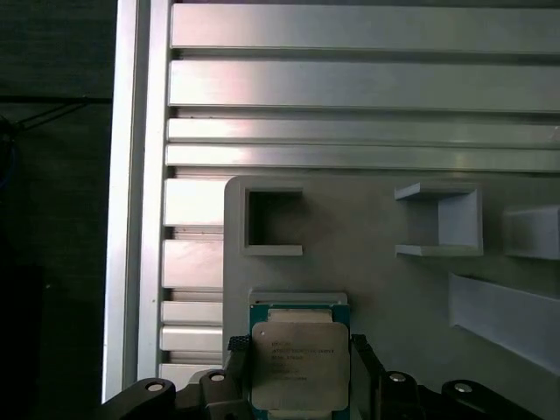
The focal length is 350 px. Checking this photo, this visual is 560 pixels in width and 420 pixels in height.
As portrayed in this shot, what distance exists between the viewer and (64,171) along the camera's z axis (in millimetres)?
1084

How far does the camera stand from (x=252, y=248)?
0.180 meters

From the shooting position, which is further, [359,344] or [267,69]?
[267,69]

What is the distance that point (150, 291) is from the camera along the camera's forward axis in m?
0.225

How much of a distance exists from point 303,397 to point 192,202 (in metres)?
0.136

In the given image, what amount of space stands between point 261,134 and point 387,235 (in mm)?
104

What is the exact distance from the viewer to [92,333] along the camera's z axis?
104.7cm

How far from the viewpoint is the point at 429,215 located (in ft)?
0.716

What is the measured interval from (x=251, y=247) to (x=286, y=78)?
12.0 cm

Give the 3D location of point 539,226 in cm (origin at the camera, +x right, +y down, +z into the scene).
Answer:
(14.5, 0.7, 19.0)

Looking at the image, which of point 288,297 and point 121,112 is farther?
point 121,112

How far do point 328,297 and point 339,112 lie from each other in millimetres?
120

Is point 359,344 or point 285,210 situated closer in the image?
point 359,344

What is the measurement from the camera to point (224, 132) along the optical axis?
0.755 ft

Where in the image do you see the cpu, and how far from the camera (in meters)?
[297,364], 0.145 meters

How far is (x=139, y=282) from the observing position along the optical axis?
0.227m

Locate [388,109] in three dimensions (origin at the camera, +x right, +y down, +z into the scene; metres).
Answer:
(0.073, -0.069, 0.229)

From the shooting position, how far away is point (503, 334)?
0.549ft
